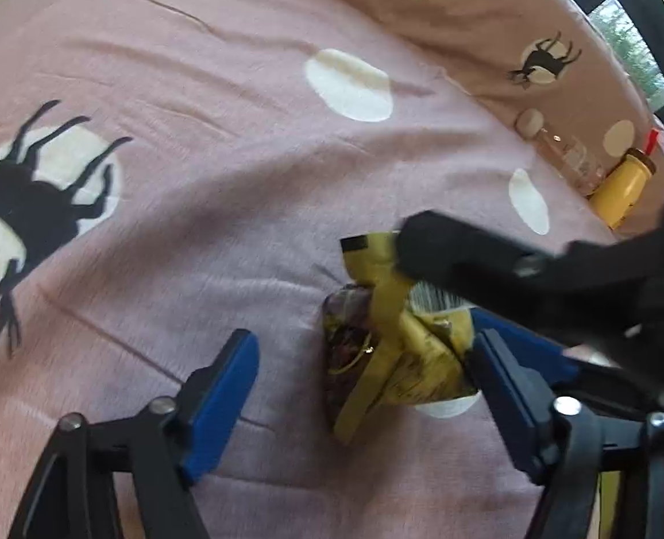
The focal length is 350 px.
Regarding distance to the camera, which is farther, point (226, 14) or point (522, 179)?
point (522, 179)

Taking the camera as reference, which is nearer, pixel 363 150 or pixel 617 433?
pixel 617 433

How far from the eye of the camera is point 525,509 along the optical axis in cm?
14.9

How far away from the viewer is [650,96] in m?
0.859

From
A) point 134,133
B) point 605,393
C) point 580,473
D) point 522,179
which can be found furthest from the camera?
point 522,179

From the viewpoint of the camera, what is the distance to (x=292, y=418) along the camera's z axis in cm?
12.3

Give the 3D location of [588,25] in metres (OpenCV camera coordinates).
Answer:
(0.360, -0.349, 0.312)

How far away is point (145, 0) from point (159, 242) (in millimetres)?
172

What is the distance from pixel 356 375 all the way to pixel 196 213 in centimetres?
8.4

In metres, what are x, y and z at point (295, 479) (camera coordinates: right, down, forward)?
(-0.015, 0.077, 0.113)

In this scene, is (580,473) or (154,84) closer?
(580,473)

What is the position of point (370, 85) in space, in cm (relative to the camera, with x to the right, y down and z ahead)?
(2.5, -13.1, 22.6)

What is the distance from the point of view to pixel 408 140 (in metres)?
0.221

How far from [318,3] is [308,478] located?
342 mm

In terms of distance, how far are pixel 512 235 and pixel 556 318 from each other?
20.7 centimetres

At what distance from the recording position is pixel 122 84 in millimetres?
130

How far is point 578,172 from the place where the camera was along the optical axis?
1.343 ft

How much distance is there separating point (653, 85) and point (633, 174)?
3.495 ft

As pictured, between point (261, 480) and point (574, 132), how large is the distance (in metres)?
0.550

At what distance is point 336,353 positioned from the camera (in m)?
0.129

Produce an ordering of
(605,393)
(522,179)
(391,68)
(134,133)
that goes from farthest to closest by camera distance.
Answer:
1. (522,179)
2. (391,68)
3. (134,133)
4. (605,393)

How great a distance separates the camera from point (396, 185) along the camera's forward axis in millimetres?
198

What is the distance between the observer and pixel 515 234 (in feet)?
0.824
